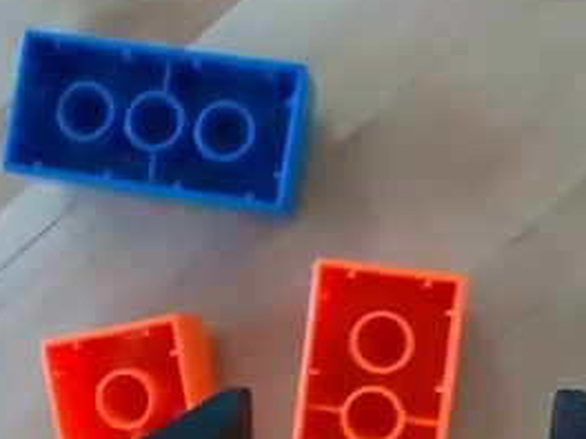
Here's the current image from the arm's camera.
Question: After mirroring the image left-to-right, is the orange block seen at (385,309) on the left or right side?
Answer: Left.

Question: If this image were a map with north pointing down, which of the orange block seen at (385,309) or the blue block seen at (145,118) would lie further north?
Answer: The orange block.

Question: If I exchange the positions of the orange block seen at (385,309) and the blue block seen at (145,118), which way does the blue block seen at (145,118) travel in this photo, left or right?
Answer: Right.

